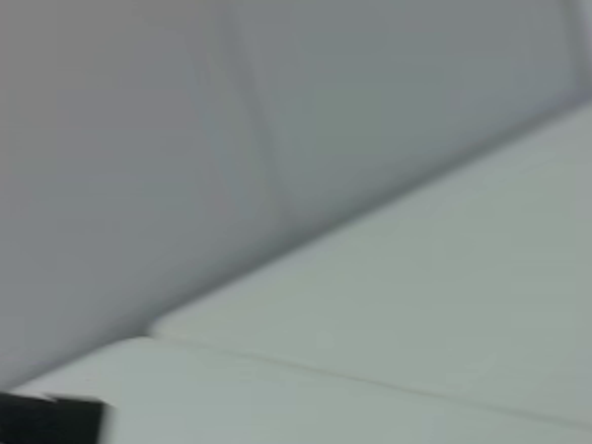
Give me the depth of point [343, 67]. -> Depth: 1.067 m.
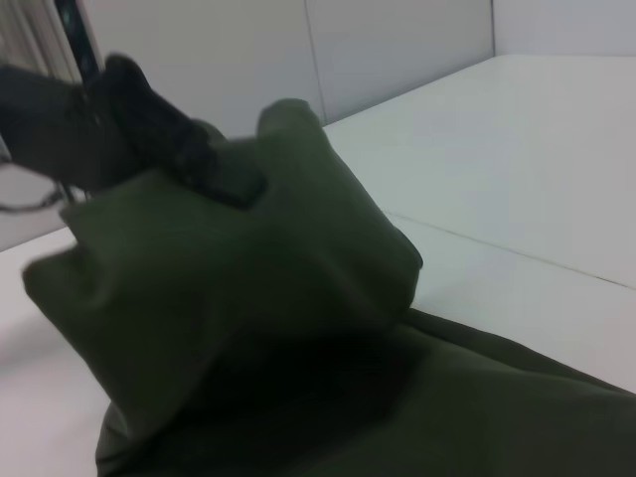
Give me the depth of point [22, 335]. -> Depth: 0.526 m.
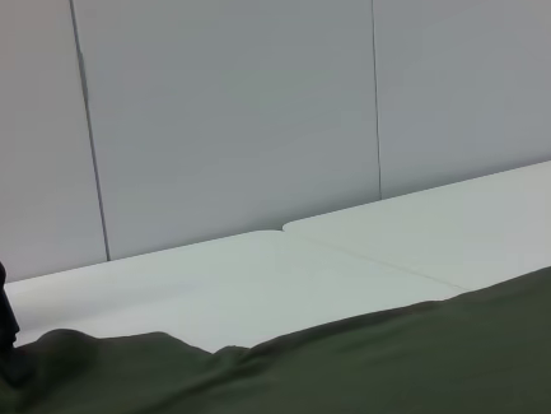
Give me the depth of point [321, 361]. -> Depth: 0.527 m.
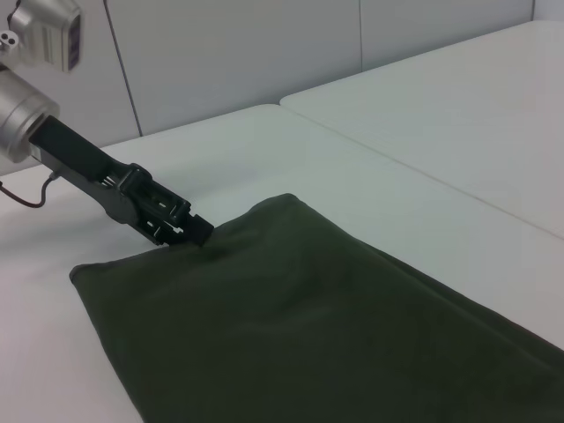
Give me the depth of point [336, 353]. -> Depth: 0.345 m.
